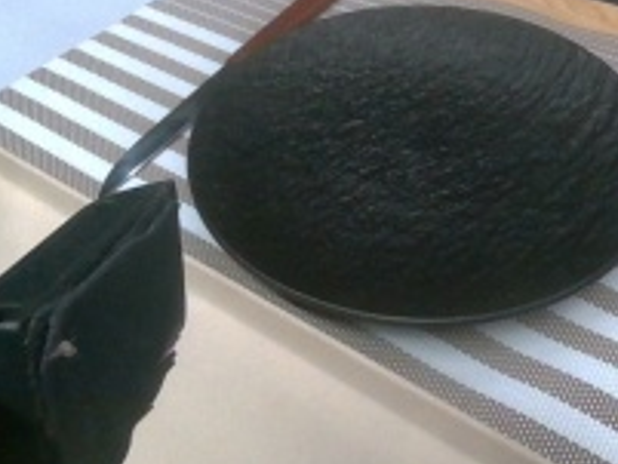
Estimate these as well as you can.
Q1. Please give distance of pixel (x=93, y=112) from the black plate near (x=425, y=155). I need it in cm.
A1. approximately 18 cm

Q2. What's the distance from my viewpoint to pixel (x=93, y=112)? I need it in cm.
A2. approximately 36 cm

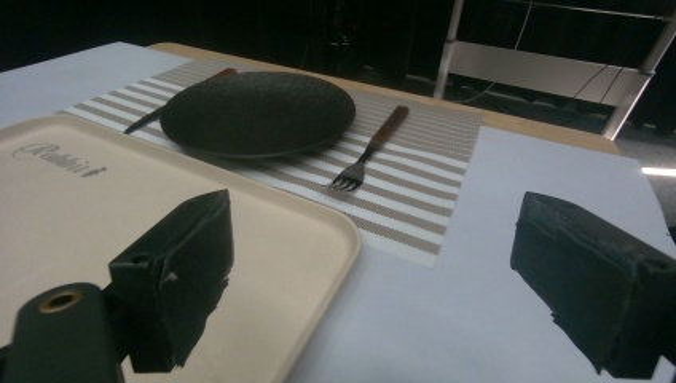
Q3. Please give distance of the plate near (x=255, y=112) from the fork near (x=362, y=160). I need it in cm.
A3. approximately 15 cm

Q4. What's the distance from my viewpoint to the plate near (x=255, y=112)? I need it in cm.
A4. approximately 40 cm

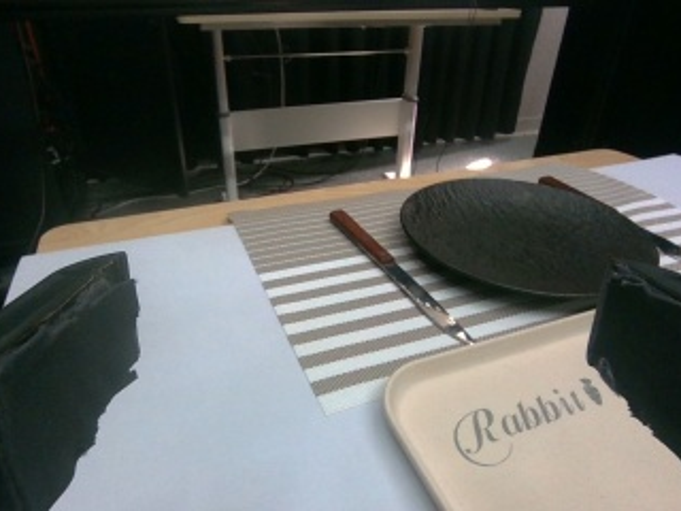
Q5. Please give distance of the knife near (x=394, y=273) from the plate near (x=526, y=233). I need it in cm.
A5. approximately 14 cm

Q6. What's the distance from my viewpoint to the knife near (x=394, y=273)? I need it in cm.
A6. approximately 37 cm

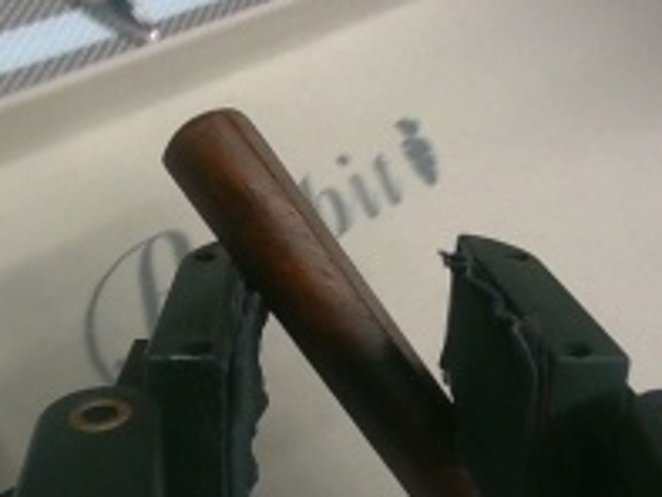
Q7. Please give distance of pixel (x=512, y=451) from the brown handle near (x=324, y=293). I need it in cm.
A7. approximately 3 cm

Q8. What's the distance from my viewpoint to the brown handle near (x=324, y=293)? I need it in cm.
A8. approximately 9 cm

